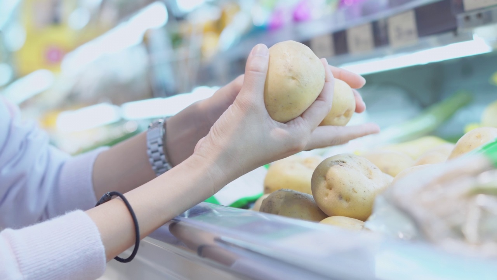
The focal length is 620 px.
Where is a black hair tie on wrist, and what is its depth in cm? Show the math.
Position in the image: (134, 221)
Endpoints: (113, 191), (134, 257)
Size in the image = √((134 - 113)² + (257 - 191)²) = 69 px
Physical size ≈ 6.8 cm
Distance = focal length · physical size / size in the image = 620 · 6.8 / 69 = 61.1 cm
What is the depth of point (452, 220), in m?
0.456
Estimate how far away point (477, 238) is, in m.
0.452
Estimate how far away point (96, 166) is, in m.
0.859
